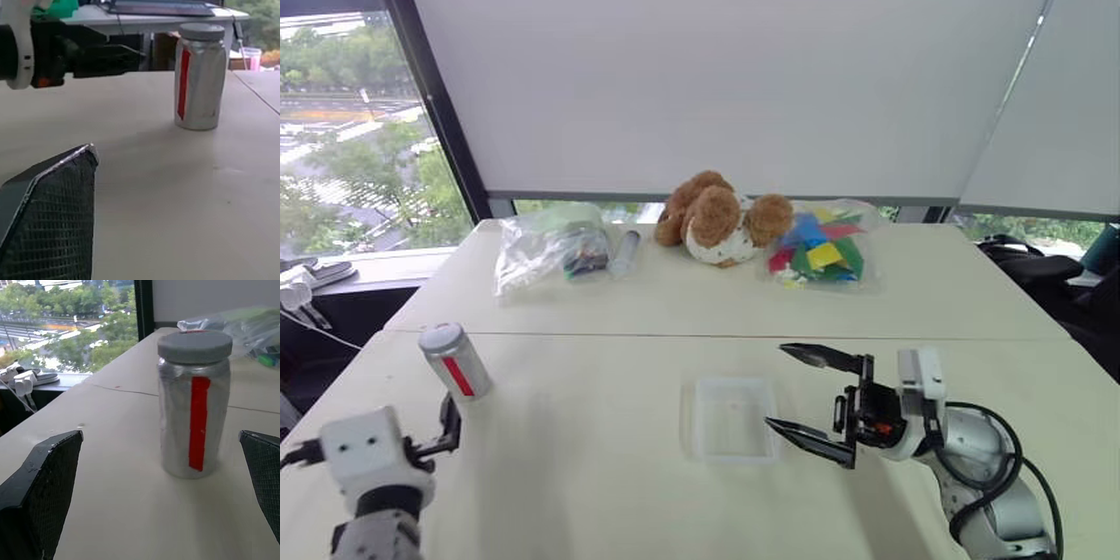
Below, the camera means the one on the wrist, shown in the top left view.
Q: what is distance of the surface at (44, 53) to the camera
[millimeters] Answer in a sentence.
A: Looking through the camera, the surface at (44, 53) is about 406 millimeters away.
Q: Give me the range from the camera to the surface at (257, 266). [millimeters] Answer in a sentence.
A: The surface at (257, 266) appears at a camera distance of 309 millimeters.
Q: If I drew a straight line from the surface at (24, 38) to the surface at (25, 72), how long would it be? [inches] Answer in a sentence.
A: The 3D distance between the surface at (24, 38) and the surface at (25, 72) comes to 1.1 inches.
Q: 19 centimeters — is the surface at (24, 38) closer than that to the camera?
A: No
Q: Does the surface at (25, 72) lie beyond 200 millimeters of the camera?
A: Yes
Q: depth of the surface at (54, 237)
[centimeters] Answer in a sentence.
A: From where the picture was taken, the surface at (54, 237) is about 8.1 centimeters away.
